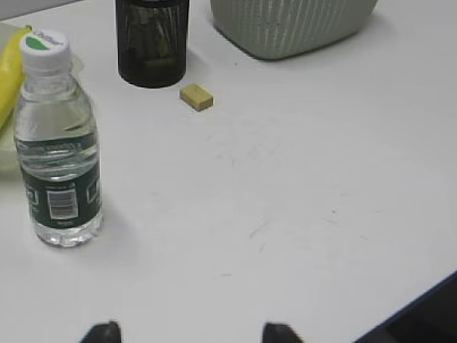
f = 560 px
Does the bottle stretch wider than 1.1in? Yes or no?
yes
